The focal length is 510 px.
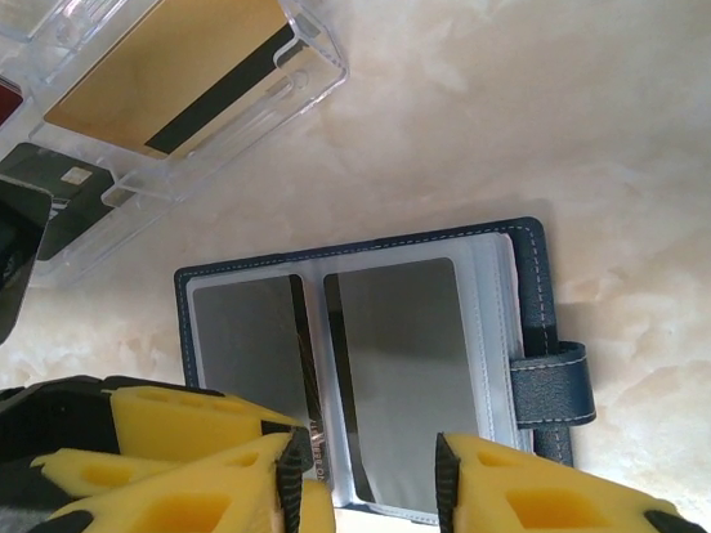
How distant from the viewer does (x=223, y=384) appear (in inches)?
8.37

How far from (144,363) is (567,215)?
0.664 ft

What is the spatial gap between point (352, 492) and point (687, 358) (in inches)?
4.82

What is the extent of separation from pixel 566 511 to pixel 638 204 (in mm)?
112

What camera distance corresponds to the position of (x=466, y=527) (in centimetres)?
7.2

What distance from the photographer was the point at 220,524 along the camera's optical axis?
0.061 metres

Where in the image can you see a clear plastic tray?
[308,81]

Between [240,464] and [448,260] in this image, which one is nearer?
[240,464]

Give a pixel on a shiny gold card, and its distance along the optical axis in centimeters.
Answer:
(166,61), 17.8 centimeters

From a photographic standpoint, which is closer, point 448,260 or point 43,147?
point 448,260

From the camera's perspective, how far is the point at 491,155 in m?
0.169

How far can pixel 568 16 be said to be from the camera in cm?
15.6

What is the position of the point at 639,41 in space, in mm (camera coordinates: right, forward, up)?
(85, 148, 67)

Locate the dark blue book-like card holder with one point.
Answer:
[392,340]

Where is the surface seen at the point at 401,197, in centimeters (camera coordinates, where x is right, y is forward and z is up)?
(1.7, 18.5, 2.5)

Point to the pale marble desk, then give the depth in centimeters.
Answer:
[572,95], 15.7 centimeters

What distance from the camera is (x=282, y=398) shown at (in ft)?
0.655

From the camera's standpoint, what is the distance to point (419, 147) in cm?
18.1

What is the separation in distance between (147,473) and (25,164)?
0.157m

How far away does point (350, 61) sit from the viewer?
191 mm

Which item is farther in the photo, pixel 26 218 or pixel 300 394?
pixel 300 394
